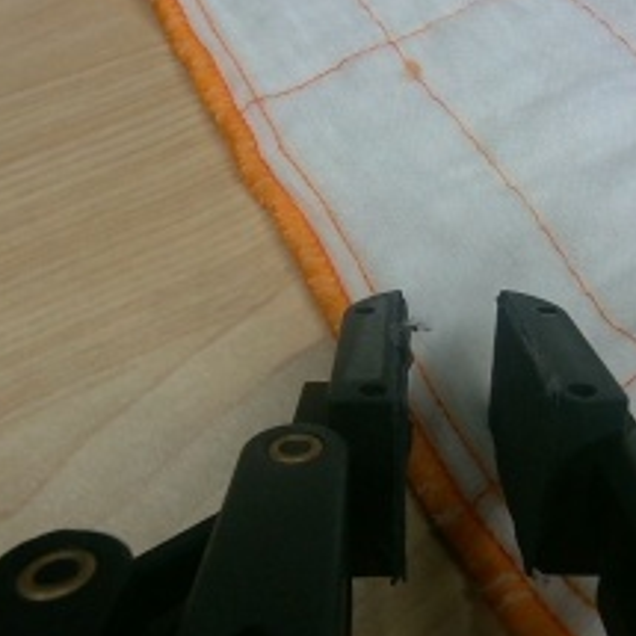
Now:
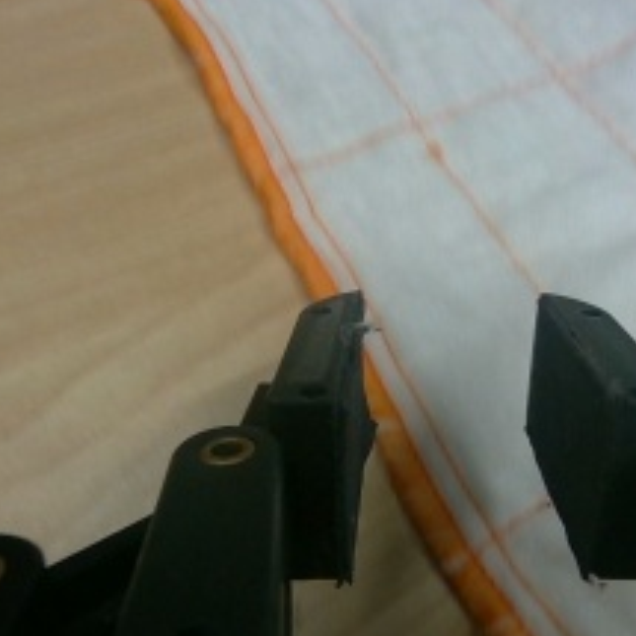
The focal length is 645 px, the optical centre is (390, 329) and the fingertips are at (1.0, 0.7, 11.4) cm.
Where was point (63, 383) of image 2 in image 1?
[66, 446]
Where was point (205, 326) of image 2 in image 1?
[222, 365]
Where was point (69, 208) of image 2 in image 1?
[63, 231]
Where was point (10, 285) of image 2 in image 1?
[1, 329]
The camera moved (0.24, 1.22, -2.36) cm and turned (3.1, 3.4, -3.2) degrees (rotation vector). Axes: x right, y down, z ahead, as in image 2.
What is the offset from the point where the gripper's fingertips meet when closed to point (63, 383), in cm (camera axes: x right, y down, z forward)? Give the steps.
Same point in image 1: (66, 446)
Lens distortion: small
Without the rotation = (66, 446) rotated by (-3.1, -3.4, 3.2) degrees = (5, 467)
Disparity in y = 467 − 383 = 84 px
Pixels from centre = 467 − 329 = 138 px
Depth = (focal length × move down − pixels from centre × move ahead) / disparity = (645 × 1.22 − 138 × (-2.36)) / 84 = (786.9 − (-325.68)) / 84 = 1112.58 / 84 = 13.2 cm
Right of the camera = (x − centre x) × depth / focal length = (63 − 390) × 13.2 / 645 = -6.7 cm
Down from the camera = (y − centre y) × depth / focal length = (383 − 329) × 13.2 / 645 = 1.1 cm
From the fingertips = (right, down, depth) − fingertips = (-6.7, 1.1, 13.2) − (1.0, 0.7, 11.4) = (-7.7, 0.4, 1.8) cm
Would the fingertips close on that exact spot? no
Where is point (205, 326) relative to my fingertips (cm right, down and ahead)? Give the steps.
Same point in image 1: (222, 365)
Lens distortion: small
Without the rotation = (222, 365) rotated by (-3.1, -3.4, 3.2) degrees = (177, 390)
Disparity in y = 390 − 326 = 64 px
Pixels from centre = 390 − 329 = 61 px
Depth = (focal length × move down − pixels from centre × move ahead) / disparity = (645 × 1.22 − 61 × (-2.36)) / 64 = (786.9 − (-143.96)) / 64 = 930.86 / 64 = 14.5 cm
Right of the camera = (x − centre x) × depth / focal length = (205 − 390) × 14.5 / 645 = -4.2 cm
Down from the camera = (y − centre y) × depth / focal length = (326 − 329) × 14.5 / 645 = -0.1 cm
From the fingertips = (right, down, depth) − fingertips = (-4.2, -0.1, 14.5) − (1.0, 0.7, 11.4) = (-5.2, -0.8, 3.1) cm
Would the fingertips close on that exact spot? no
